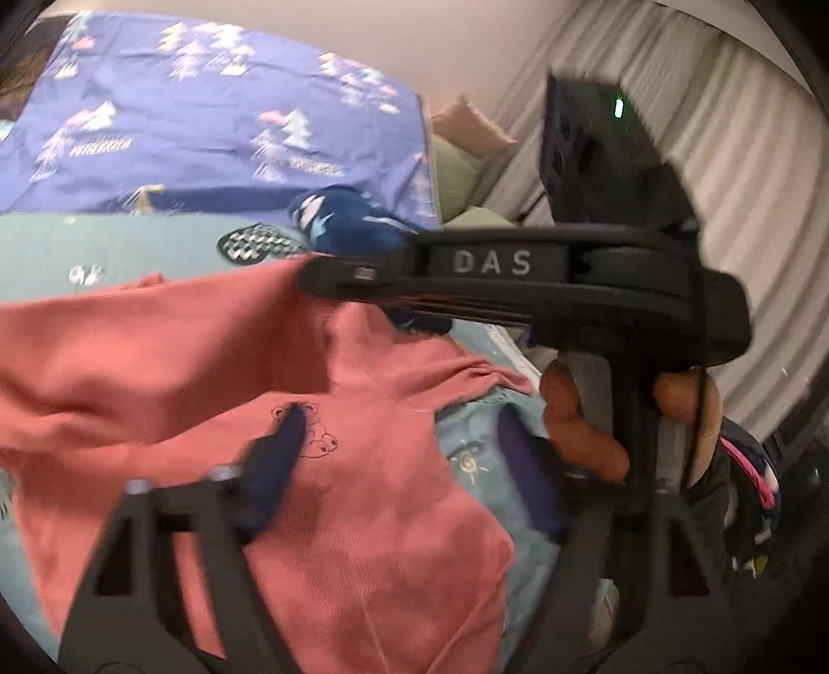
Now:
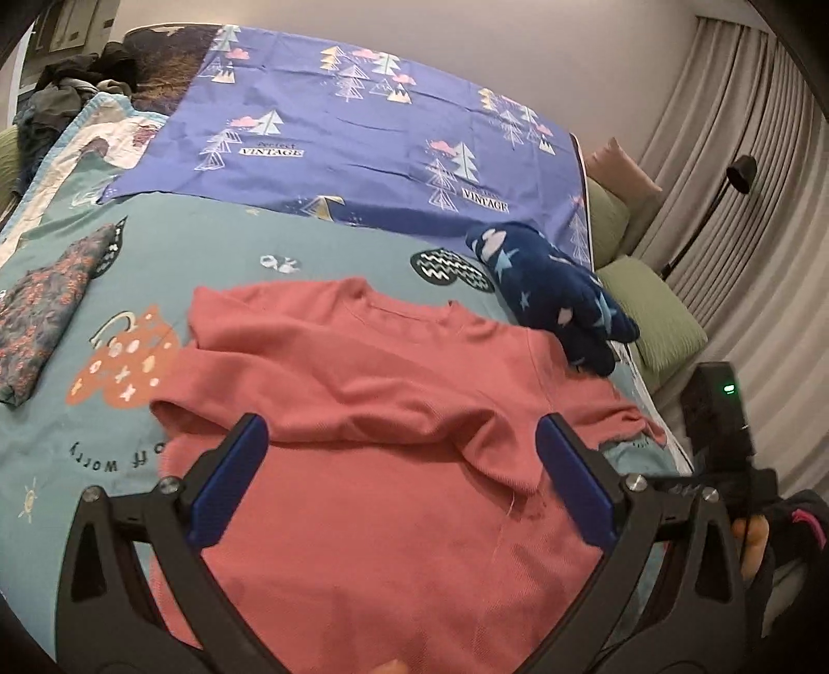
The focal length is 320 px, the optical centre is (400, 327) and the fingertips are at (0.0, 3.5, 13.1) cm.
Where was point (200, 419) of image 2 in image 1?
[36, 456]
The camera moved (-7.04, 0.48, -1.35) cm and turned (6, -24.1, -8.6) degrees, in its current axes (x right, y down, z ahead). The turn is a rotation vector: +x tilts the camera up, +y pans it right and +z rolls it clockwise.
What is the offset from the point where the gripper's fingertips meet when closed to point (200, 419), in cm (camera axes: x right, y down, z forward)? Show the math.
Match in image 1: (36, 456)
Lens distortion: too large to triangulate
Estimated depth ~ 18.2 cm
Right of the camera ~ -13.7 cm
Down from the camera ~ 6.3 cm
From the fingertips = (right, down, depth) - fingertips = (-13.7, 6.3, 18.2) - (0.0, 3.5, 13.1) = (-13.7, 2.8, 5.1) cm
Would closing now pinch that exact spot? no
